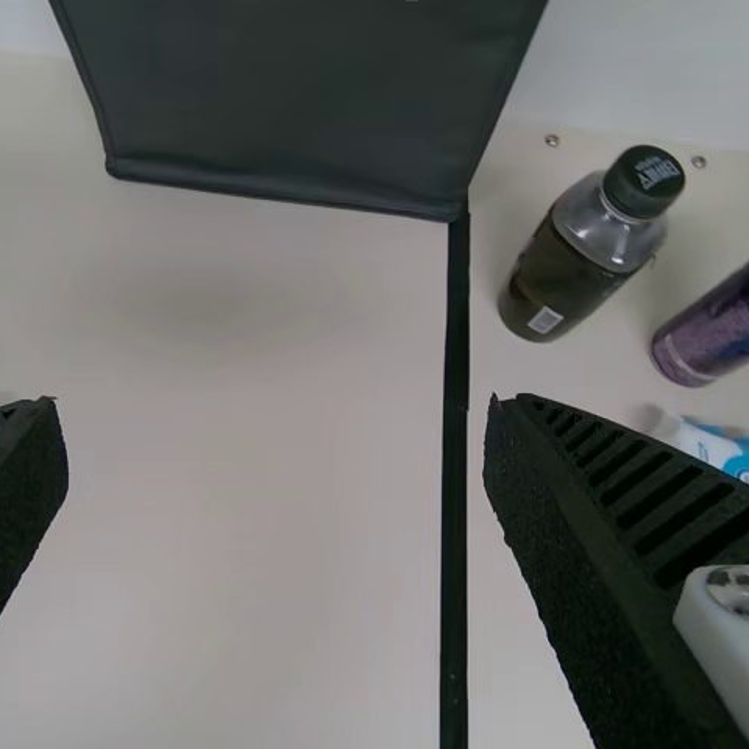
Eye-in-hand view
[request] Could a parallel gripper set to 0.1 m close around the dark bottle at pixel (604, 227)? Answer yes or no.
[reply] yes
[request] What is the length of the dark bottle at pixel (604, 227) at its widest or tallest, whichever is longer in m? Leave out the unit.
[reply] 0.165
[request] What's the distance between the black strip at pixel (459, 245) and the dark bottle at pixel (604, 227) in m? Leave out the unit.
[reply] 0.157
